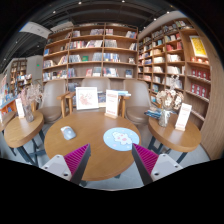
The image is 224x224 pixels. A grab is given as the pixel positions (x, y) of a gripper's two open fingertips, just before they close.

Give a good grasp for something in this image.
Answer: [[62, 135], [75, 131]]

